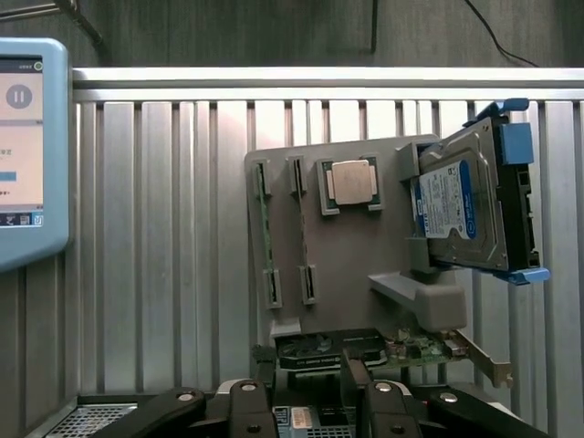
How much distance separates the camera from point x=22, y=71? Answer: 34.4 cm
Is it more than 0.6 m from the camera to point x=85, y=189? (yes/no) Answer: No
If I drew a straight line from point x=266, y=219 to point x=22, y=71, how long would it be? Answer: 27.7 cm
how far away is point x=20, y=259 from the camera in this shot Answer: 33.5 cm
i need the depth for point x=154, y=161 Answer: 37.5 cm
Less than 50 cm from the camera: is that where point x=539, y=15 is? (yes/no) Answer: No
